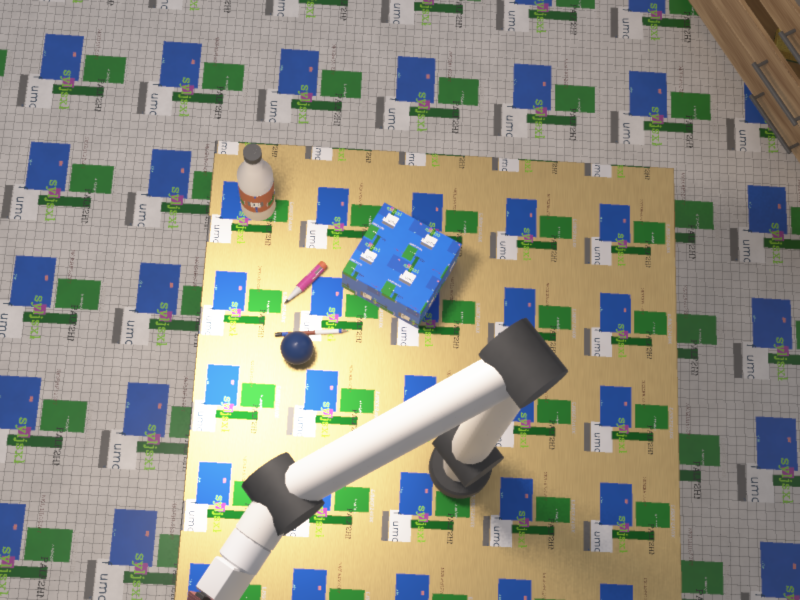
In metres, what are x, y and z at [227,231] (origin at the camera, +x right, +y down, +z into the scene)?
(-0.301, -0.119, 2.469)

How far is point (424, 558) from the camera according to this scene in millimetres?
2315

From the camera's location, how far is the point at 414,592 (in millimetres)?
2297

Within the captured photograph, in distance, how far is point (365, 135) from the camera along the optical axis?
3.275 meters

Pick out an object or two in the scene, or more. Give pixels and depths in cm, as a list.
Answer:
- ball (296, 347): 235.4 cm

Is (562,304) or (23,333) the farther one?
(23,333)

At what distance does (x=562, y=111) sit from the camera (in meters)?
3.321

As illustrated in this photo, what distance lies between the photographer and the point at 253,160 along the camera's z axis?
7.423ft

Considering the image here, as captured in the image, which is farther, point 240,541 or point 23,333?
point 23,333

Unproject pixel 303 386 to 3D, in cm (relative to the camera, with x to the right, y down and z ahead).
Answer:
(-16.3, 14.6, 239.1)

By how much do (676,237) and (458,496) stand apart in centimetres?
115.7

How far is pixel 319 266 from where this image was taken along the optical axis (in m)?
2.441

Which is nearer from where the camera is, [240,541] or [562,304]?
[240,541]

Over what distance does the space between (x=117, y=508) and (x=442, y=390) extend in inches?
54.25

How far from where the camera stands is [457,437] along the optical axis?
2.139 m

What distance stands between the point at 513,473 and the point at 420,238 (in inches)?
16.69

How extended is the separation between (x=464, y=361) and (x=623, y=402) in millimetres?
279

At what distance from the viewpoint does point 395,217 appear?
2402 millimetres
